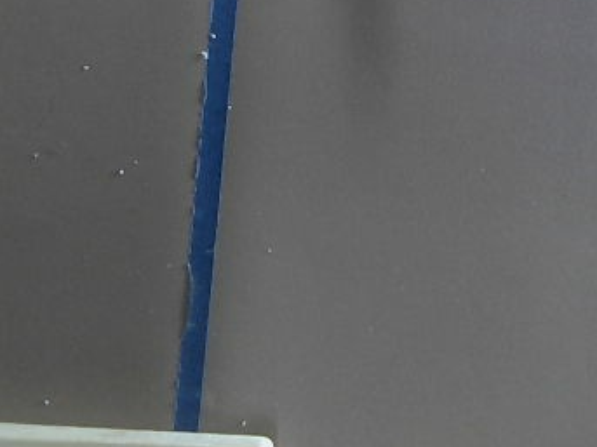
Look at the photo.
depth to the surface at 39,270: 33.3 cm
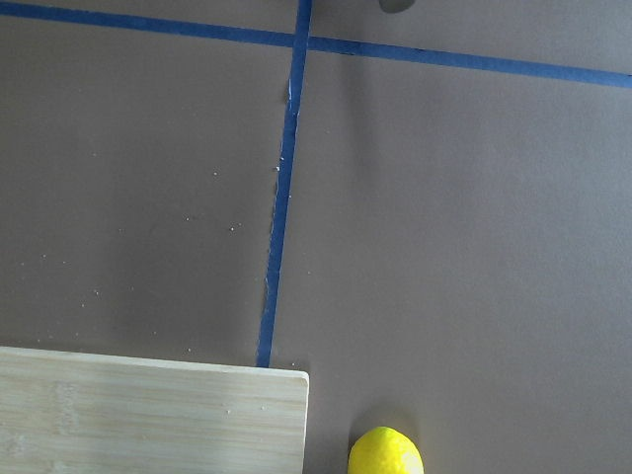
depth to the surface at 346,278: 34.5 cm
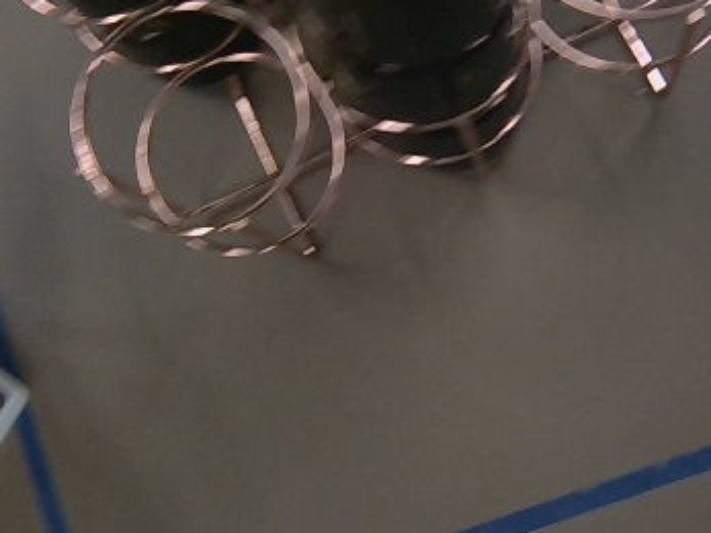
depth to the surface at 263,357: 43.7 cm
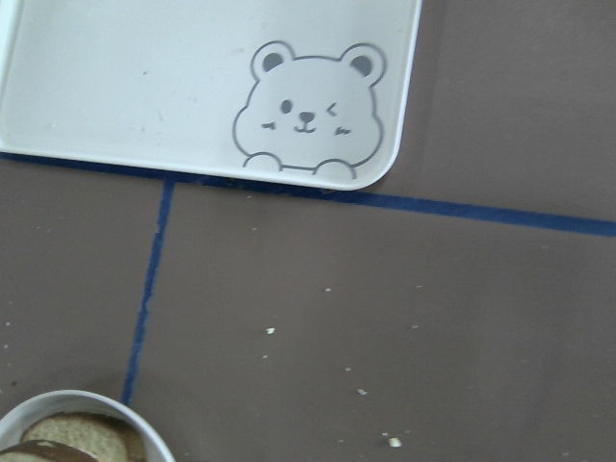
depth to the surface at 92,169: 38.4 cm
